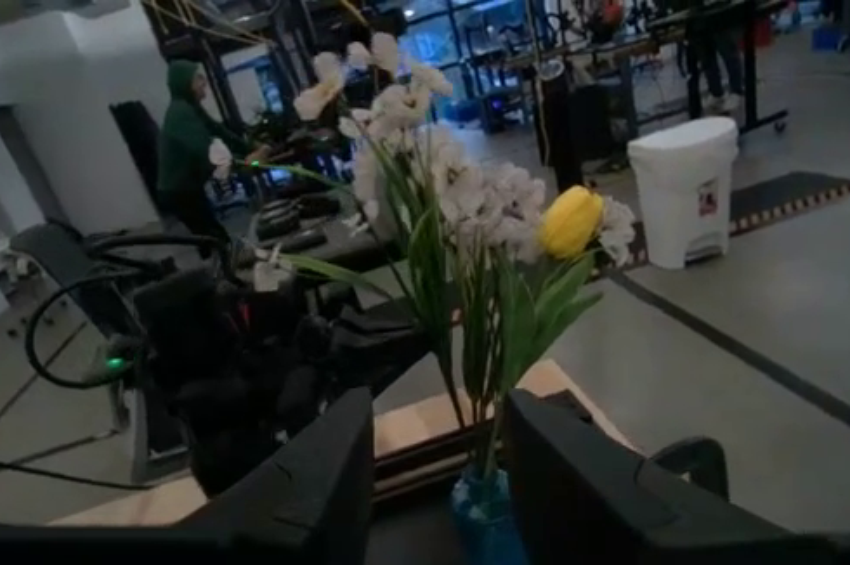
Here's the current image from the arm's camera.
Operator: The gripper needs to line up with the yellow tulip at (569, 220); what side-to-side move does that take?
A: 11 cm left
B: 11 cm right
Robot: B
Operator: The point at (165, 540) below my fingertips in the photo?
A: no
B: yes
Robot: B
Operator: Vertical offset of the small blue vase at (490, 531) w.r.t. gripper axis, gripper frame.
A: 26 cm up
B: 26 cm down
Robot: B
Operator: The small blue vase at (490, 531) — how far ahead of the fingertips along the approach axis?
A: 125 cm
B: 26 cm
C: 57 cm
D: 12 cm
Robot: B
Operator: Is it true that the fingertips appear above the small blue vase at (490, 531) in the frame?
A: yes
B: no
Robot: A
